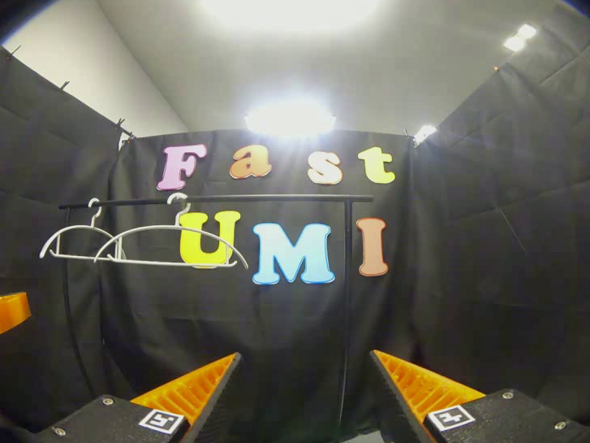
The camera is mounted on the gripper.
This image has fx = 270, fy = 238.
Looking through the camera, point (427,203) is about 112.5 cm away.
The rail at pixel (272,198) appears at a camera distance of 58.1 cm.
Point (303,260) lies at roughly 111.3 cm from the camera.
Relative to the camera, point (506,357) sits at a depth of 48.1 cm.
The distance of point (241,84) from the rail at pixel (272,198) is about 264.3 cm.
In terms of distance to the camera, between point (460,242) and point (241,84) the larger belongs to point (241,84).
In terms of distance to the camera, between point (291,215) and point (253,87) the larger belongs to point (253,87).
